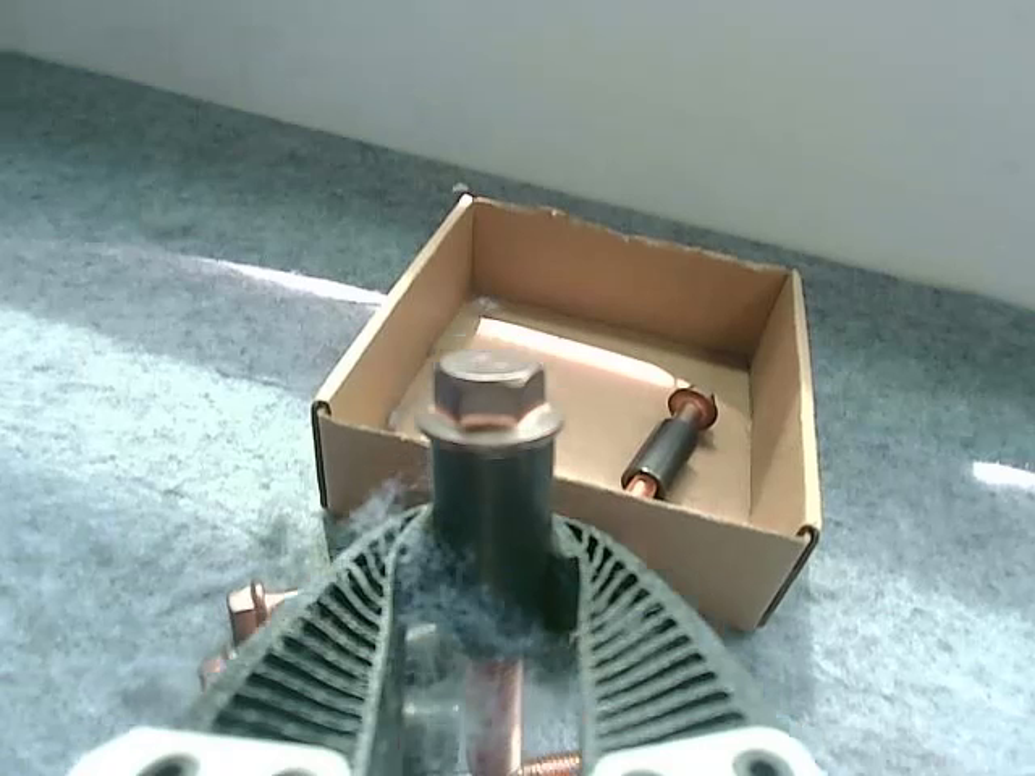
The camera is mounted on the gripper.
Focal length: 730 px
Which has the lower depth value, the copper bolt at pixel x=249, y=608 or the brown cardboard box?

The copper bolt

